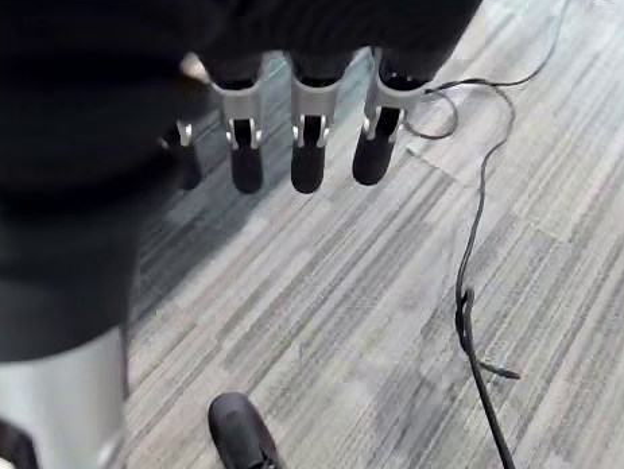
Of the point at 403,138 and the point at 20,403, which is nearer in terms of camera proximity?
the point at 20,403

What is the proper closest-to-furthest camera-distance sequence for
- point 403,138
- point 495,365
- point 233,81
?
1. point 233,81
2. point 495,365
3. point 403,138

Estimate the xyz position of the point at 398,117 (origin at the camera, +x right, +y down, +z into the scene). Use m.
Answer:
(0.030, -0.040, 0.152)

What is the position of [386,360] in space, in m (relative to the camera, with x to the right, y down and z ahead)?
(0.110, 0.188, 0.614)

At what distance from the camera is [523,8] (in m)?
0.975

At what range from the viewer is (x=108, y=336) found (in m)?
0.078

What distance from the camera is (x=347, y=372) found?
1.981 feet

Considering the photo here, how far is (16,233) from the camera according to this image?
60 mm

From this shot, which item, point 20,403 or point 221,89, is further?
point 221,89

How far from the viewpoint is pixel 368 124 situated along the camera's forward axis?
0.156 meters

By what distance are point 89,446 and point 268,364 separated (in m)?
0.542

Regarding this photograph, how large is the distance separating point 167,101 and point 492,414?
0.644 metres

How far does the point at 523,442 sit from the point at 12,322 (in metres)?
0.665

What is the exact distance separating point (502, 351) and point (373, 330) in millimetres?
192

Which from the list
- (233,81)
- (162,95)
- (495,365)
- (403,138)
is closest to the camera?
(162,95)

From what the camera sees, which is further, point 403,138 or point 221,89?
point 403,138

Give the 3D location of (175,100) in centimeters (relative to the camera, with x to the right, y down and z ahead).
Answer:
(-2.1, -2.1, 6.8)

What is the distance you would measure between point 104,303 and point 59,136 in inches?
1.18

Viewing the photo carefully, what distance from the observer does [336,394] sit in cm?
58.9

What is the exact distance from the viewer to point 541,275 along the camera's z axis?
0.685m

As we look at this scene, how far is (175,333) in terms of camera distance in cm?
61.7

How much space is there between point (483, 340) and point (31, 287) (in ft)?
2.169

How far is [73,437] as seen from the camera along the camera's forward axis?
0.260 ft
